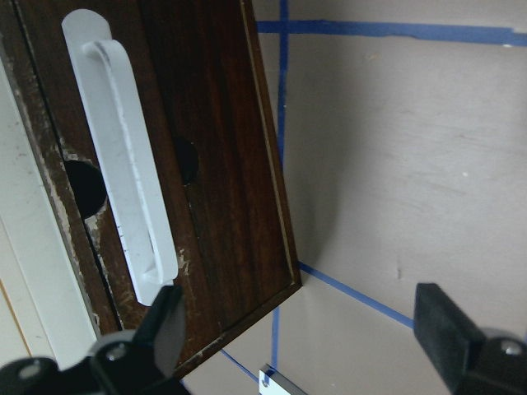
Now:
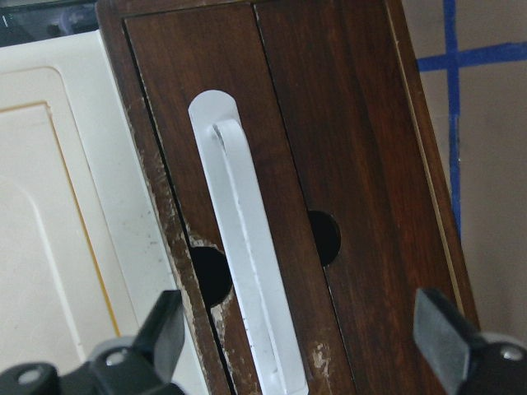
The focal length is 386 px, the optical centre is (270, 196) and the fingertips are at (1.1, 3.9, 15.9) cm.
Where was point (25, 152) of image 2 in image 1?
out of view
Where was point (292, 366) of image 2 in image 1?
[169, 258]
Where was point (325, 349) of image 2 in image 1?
[186, 252]
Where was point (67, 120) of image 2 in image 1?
out of view
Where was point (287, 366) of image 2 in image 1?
[165, 258]
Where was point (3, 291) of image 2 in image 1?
out of view
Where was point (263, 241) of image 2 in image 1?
[145, 152]
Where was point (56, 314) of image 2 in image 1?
out of view
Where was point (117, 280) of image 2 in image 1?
out of view
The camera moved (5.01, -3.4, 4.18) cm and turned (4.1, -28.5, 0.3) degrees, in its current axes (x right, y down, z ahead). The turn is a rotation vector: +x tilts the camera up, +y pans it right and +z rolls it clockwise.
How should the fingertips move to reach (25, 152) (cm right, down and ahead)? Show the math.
Same point in image 1: out of view, so can't triangulate
Depth ≈ 21.3 cm
Right of the camera = (x − centre x) × depth ÷ focal length = (25 − 270) × 21.3 ÷ 386 = -13.5 cm
Down from the camera = (y − centre y) × depth ÷ focal length = (152 − 196) × 21.3 ÷ 386 = -2.4 cm
From the fingertips = (right, down, depth) − fingertips = (-13.5, -2.4, 21.3) − (1.1, 3.9, 15.9) = (-14.6, -6.3, 5.4) cm
Would closing now pinch that exact spot? no
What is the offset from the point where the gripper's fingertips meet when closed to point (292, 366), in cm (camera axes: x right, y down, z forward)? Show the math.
Same point in image 1: (169, 258)
Lens distortion: small
With the camera's turn undone = (169, 258) rotated by (-4.1, 28.5, -0.3) degrees = (366, 287)
Shift in y = 287 − 366 = -79 px
Pixels from centre = 287 − 196 = 91 px
Depth = (focal length × move down − pixels from centre × move ahead) ÷ shift = (386 × (-3.4) − 91 × 4.18) ÷ (-79) = (-1312.4 − 380.38) ÷ (-79) = -1692.78 ÷ (-79) = 21.4 cm
Right of the camera = (x − centre x) × depth ÷ focal length = (292 − 270) × 21.4 ÷ 386 = 1.2 cm
Down from the camera = (y − centre y) × depth ÷ focal length = (366 − 196) × 21.4 ÷ 386 = 9.4 cm
From the fingertips = (right, down, depth) − fingertips = (1.2, 9.4, 21.4) − (1.1, 3.9, 15.9) = (0.1, 5.5, 5.5) cm
Would closing now pinch that exact spot? no
